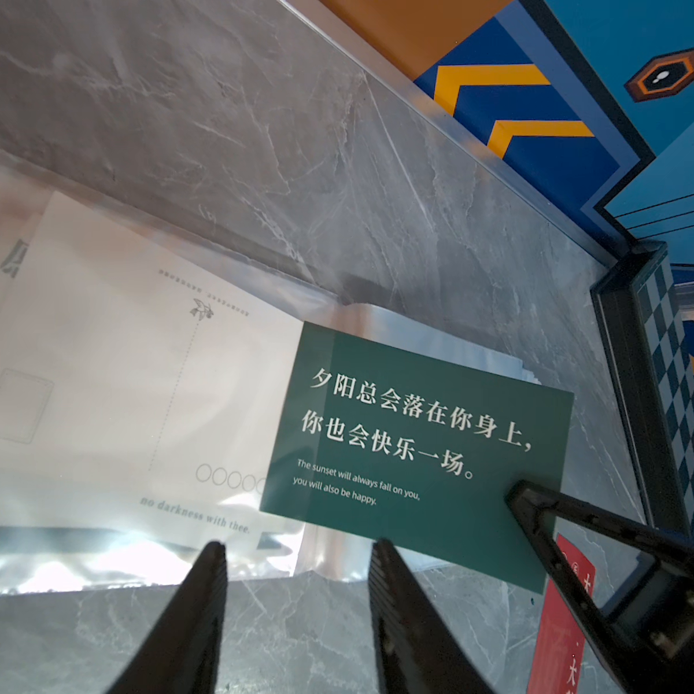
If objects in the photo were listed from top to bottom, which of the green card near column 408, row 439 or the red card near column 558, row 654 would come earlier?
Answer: The green card.
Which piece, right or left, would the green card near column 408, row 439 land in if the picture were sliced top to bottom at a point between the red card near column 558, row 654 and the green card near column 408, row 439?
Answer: Left.
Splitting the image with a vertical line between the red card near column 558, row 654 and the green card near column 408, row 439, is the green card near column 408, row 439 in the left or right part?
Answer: Left.
